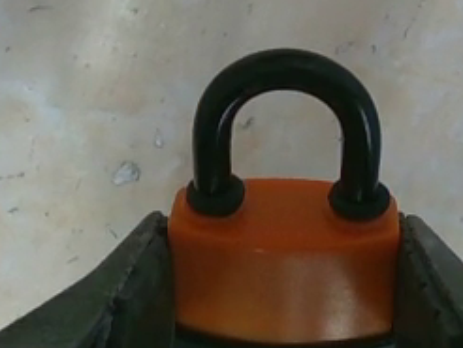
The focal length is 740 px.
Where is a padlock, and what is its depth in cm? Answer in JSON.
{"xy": [283, 262], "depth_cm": 12.8}
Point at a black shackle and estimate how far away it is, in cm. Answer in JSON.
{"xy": [313, 74], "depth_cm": 11.8}
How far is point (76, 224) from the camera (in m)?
0.235
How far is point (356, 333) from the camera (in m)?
0.136
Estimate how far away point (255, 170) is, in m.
0.261
